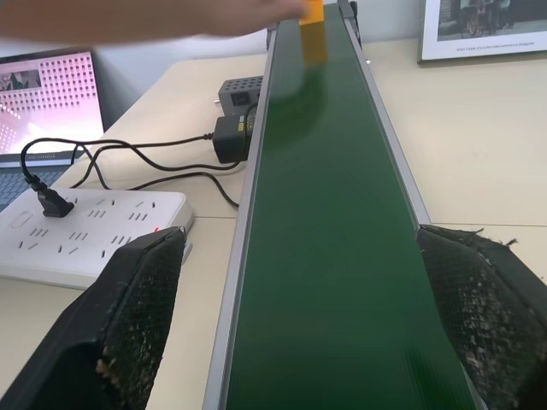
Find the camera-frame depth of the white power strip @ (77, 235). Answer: 11.2 inches
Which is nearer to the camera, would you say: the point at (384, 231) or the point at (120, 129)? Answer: the point at (384, 231)
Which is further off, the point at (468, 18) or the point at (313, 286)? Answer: the point at (468, 18)
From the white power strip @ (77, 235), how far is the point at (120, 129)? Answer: 10.5 inches
